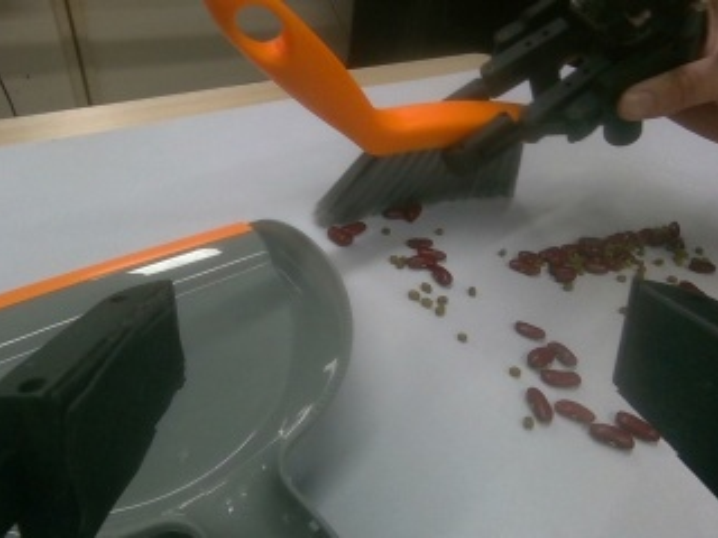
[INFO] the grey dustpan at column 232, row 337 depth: 21.0 cm
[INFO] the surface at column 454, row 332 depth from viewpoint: 23.0 cm
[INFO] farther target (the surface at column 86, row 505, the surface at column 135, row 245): the surface at column 135, row 245
